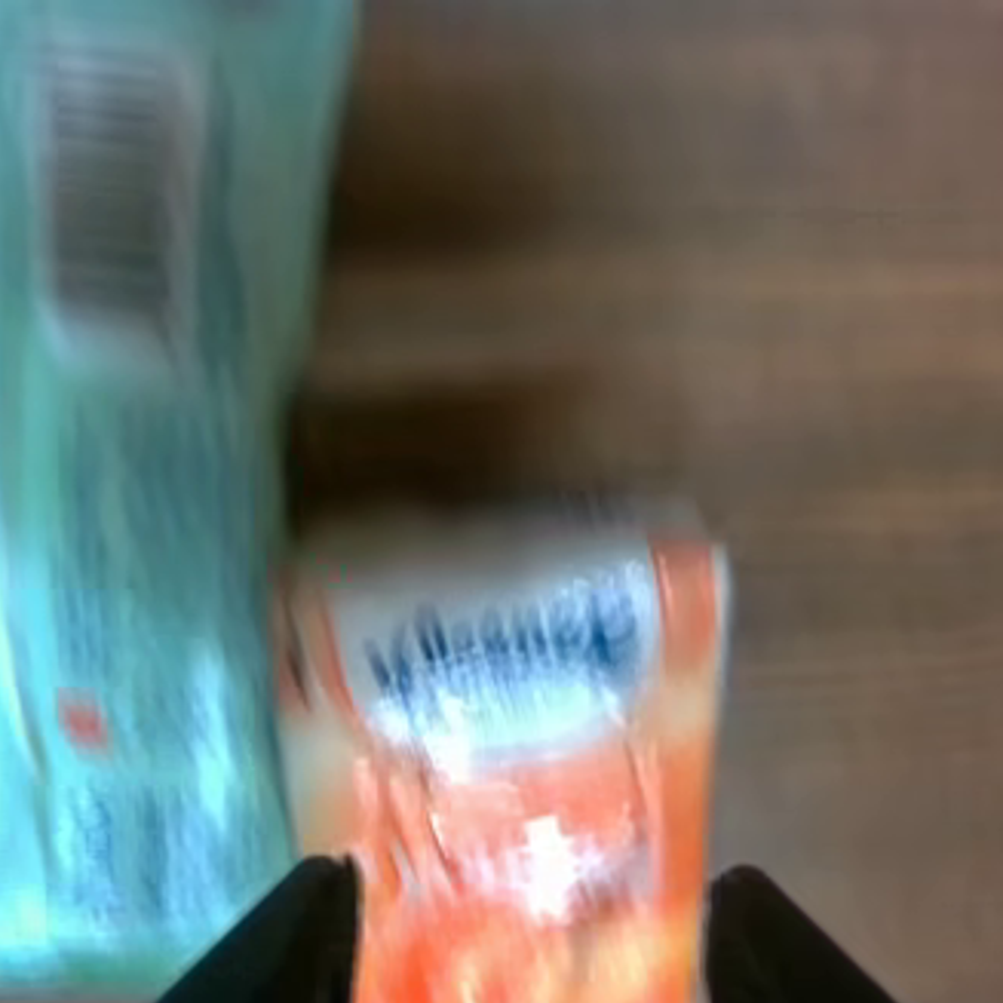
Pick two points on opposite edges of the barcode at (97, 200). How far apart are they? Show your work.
True size: about 1.4 cm
Endpoints: (44, 200), (194, 200)
Size in the image = 194 - 44 = 150 px
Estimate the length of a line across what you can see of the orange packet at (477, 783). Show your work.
True size: about 4.7 cm
Endpoints: (289, 783), (710, 783)
Size in the image = 710 - 289 = 421 px
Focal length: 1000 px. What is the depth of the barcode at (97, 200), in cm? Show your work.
Depth = focal length * true size / size in the image = 1000 * 1.4 / 150 = 9.3 cm
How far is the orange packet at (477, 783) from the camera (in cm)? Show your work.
Depth = focal length * true size / size in the image = 1000 * 4.7 / 421 = 11.2 cm
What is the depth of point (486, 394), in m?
0.127
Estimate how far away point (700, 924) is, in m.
0.119
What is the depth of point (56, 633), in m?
0.109
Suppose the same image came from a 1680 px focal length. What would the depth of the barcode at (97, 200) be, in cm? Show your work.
Depth = focal length * true size / size in the image = 1680 * 1.4 / 150 = 15.7 cm
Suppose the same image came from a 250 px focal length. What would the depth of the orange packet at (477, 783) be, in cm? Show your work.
Depth = focal length * true size / size in the image = 250 * 4.7 / 421 = 2.8 cm
